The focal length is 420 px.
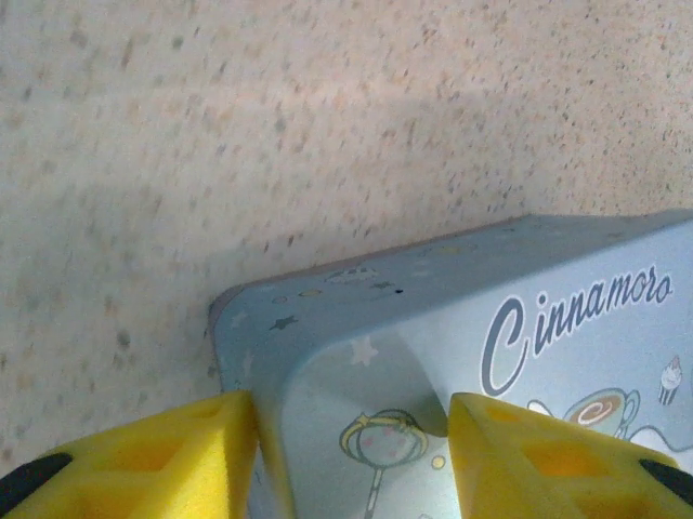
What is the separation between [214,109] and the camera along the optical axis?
0.439 ft

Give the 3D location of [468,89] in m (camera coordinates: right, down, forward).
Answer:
(0.053, -0.074, 0.183)

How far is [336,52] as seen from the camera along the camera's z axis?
0.15 meters

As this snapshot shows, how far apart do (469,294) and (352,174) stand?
0.270 feet

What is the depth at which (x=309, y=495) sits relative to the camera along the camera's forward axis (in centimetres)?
7.8

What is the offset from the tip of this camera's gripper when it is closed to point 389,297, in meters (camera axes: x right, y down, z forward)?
(0.009, -0.025, 0.004)

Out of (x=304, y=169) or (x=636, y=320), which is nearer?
(x=636, y=320)

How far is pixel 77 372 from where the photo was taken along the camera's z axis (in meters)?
0.12

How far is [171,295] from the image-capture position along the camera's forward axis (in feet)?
0.44

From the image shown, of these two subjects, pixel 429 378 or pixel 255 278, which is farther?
pixel 255 278

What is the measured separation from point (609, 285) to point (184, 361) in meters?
0.13

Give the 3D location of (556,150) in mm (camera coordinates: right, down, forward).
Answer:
(107, -55, 213)

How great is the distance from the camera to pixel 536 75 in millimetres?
202

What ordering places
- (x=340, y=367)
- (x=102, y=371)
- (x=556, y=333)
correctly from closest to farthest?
(x=340, y=367), (x=556, y=333), (x=102, y=371)

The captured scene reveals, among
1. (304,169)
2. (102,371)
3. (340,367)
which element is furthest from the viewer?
(304,169)

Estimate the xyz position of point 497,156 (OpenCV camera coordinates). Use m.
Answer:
(0.070, -0.048, 0.194)

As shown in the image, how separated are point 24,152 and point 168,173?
3.6cm

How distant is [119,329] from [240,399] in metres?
0.06

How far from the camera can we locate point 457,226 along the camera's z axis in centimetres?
18.7

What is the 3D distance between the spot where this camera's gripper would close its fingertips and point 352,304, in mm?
24

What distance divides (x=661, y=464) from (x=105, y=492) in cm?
8.0

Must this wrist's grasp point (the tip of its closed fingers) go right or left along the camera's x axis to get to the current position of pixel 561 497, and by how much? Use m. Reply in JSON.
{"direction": "right", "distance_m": 0.027}

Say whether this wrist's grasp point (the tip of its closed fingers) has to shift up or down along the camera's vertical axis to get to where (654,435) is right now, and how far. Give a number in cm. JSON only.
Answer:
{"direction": "down", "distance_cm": 2.4}

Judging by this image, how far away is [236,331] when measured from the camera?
4.24 inches

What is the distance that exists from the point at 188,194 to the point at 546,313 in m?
0.11

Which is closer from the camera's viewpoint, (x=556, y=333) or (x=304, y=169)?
(x=556, y=333)

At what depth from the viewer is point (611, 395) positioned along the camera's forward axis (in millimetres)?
121
